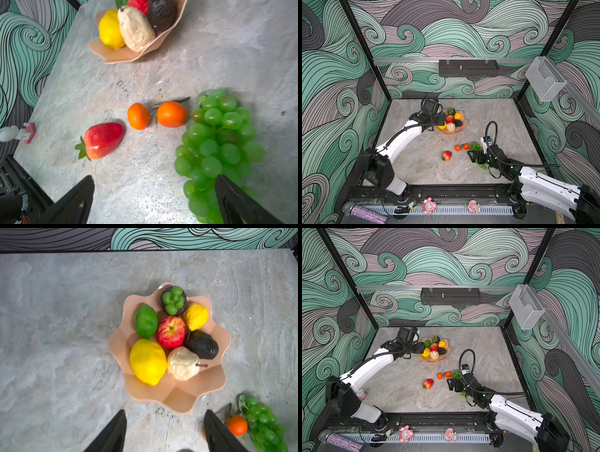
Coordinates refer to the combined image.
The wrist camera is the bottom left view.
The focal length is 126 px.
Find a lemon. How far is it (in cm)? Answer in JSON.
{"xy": [147, 361], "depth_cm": 22.3}
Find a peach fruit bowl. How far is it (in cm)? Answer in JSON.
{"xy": [182, 402], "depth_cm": 23.9}
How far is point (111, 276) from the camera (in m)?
0.344
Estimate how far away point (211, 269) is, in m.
0.412
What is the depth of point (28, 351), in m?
0.266
